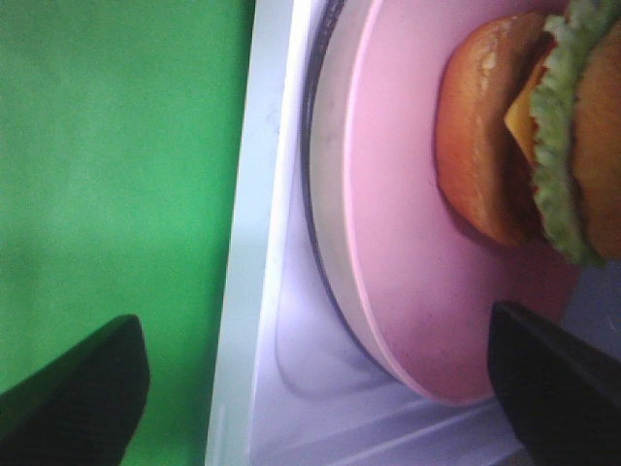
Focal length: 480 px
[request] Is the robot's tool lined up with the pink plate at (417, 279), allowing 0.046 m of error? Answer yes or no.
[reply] No.
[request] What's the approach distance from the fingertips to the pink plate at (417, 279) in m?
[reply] About 0.098 m.
